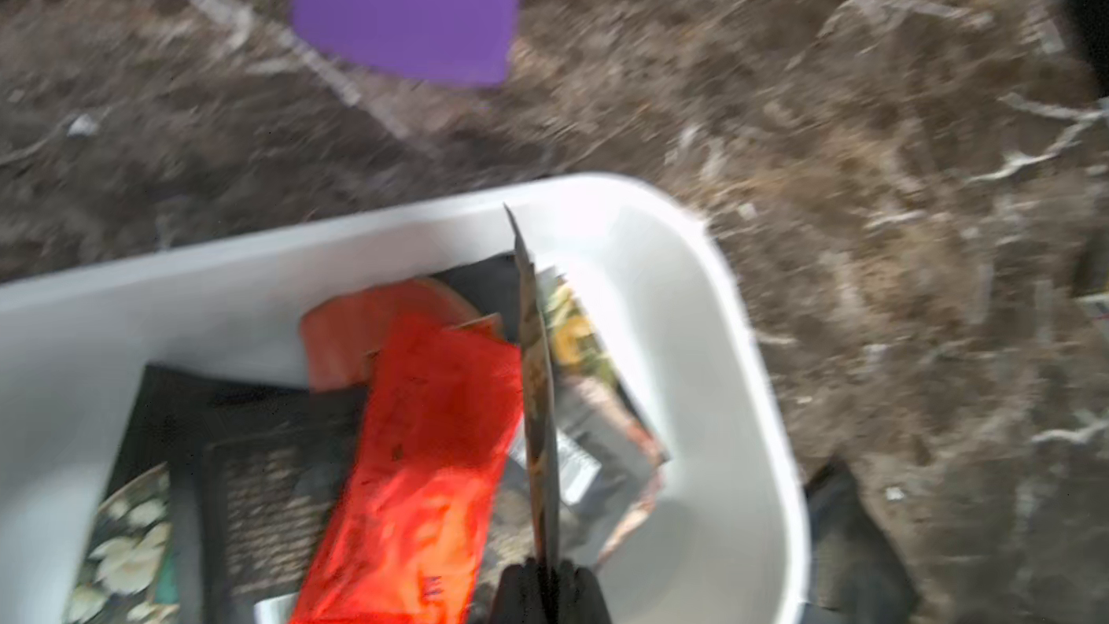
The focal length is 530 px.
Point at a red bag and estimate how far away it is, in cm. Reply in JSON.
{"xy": [383, 602], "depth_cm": 16.7}
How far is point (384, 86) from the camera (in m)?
0.234
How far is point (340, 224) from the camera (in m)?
0.155
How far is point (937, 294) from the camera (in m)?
0.315
